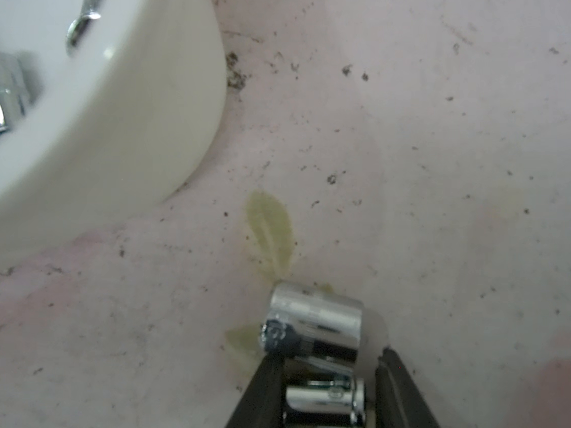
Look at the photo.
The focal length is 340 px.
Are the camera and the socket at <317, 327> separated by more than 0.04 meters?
Yes
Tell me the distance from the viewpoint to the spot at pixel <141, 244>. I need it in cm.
Roughly 11.4 centimeters
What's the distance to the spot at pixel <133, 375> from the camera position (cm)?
Roughly 11.1 centimeters
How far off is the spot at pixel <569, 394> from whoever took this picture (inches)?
Roughly 3.6 inches
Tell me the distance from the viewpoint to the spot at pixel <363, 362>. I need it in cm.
Roughly 10.1 centimeters
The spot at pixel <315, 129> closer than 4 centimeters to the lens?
No
